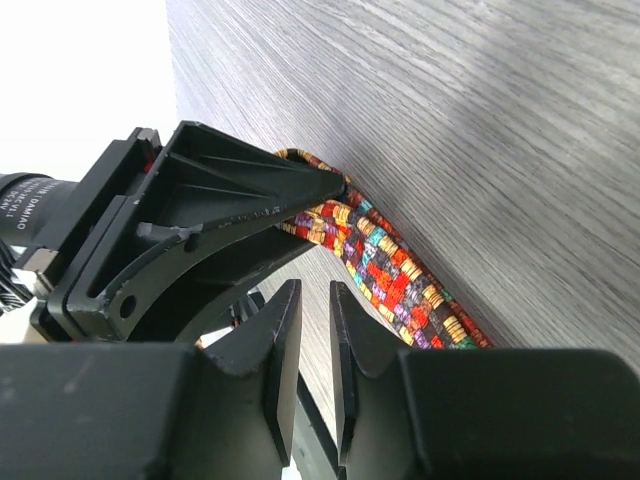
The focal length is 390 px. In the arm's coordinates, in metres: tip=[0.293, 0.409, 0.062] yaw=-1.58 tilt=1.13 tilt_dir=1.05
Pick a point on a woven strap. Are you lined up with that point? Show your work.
Woven strap: at (390, 274)
Where the gripper would land if it went straight down: (383, 268)
Gap right in the image ≈ 0.004 m
Gap up in the image ≈ -0.002 m
Image right, in the arm's axes = (cos(yaw), sin(yaw)) = (cos(-1.58), sin(-1.58)) = (-0.009, -1.000)
Image up, in the arm's axes = (-sin(yaw), cos(yaw)) = (1.000, -0.009)
Move = gap right × image right + gap up × image up = 0.004 × (-0.009, -1.000) + (-0.002) × (1.000, -0.009) = (-0.002, -0.004) m
New position = tip + move = (0.293, 0.409) + (-0.002, -0.004) = (0.291, 0.405) m
Distance to move = √((-0.002)² + (-0.004)²) = 0.004 m
Lined up (within 0.02 m)? 0.004 < 0.02, so yes
